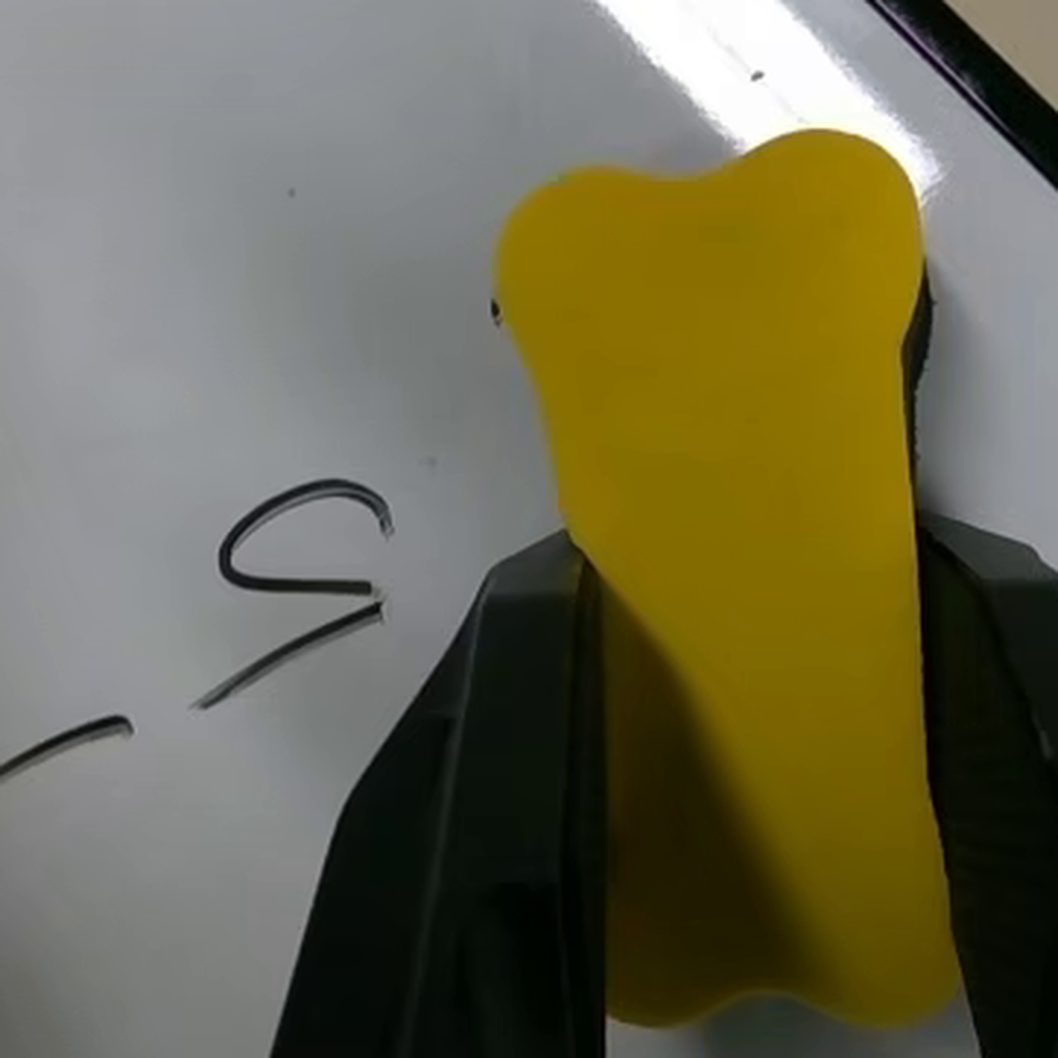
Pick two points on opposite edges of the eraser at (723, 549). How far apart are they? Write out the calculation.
Actual span ≈ 6.4 cm
Endpoints: (703, 172), (747, 998)
Span in pixels = √((747 - 703)² + (998 - 172)²) = 827 px
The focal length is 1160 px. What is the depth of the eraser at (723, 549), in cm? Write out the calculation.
Distance = focal length × actual span / span in pixels = 1160 × 6.4 / 827 = 9.0 cm
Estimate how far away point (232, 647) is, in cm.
12.7
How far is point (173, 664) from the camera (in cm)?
12.9
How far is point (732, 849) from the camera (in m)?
0.087
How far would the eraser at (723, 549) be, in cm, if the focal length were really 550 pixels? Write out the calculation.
Distance = focal length × actual span / span in pixels = 550 × 6.4 / 827 = 4.3 cm
